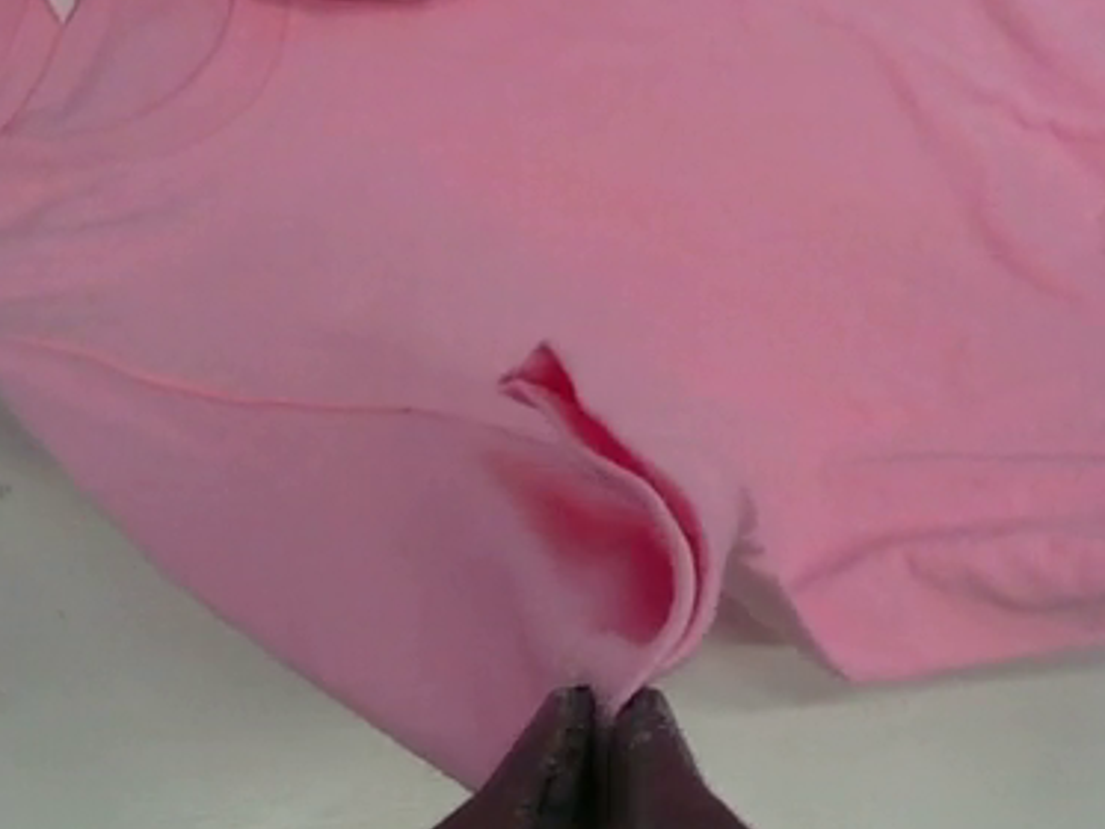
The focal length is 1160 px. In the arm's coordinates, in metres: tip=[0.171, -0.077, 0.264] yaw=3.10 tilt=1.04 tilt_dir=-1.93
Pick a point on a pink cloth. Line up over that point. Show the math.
Pink cloth: pixel (540, 211)
Going straight down, the gripper lands at: (265, 656)
Gap right in the image ≈ 0.093 m
Gap up in the image ≈ 0.168 m
Image right, in the arm's axes = (cos(yaw), sin(yaw)) = (cos(3.10), sin(3.10)) = (-0.999, 0.042)
Image up, in the arm's axes = (-sin(yaw), cos(yaw)) = (-0.042, -0.999)
Move = gap right · image right + gap up · image up = 0.093 · (-0.999, 0.042) + 0.168 · (-0.042, -0.999) = (-0.100, -0.164) m
Goal = tip + move = (0.171, -0.077) + (-0.100, -0.164) = (0.071, -0.241) m
Length of the move = √((-0.100)² + (-0.164)²) = 0.192 m
Already lined up (within 0.02 m)? 0.192 ≥ 0.02, so no
